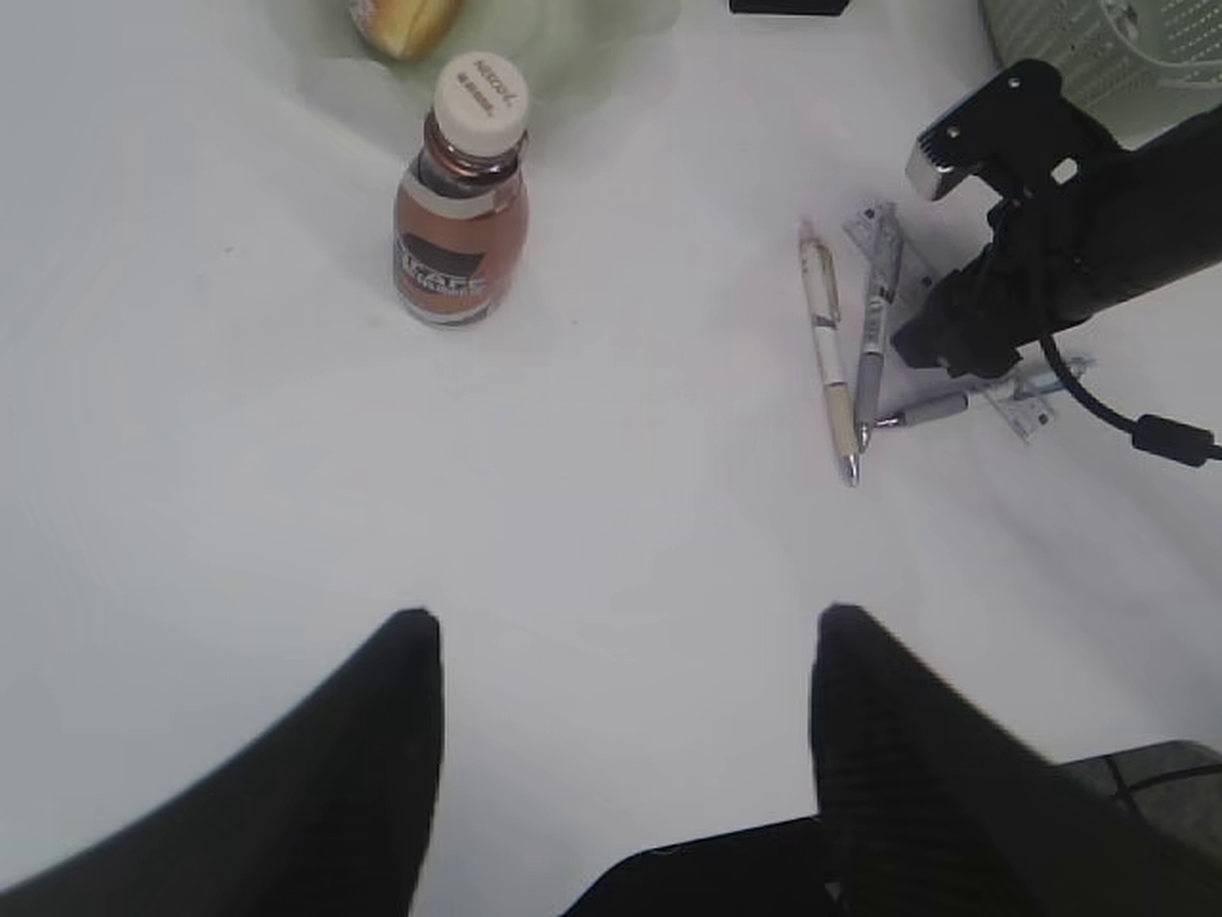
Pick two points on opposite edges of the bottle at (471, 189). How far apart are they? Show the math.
Physical size: about 5.1 cm
Edge pixels: (400, 187), (524, 191)
Size in pixels = sqrt((524 - 400)^2 + (191 - 187)^2) = 124 px
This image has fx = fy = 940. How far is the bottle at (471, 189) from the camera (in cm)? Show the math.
Distance from the camera = focal length * physical size / size in pixels = 940 * 5.1 / 124 = 38.7 cm
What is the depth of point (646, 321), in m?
0.49
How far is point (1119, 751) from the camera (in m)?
0.50
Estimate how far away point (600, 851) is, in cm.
43.0
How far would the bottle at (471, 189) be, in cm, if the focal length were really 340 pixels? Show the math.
Distance from the camera = focal length * physical size / size in pixels = 340 * 5.1 / 124 = 14.0 cm
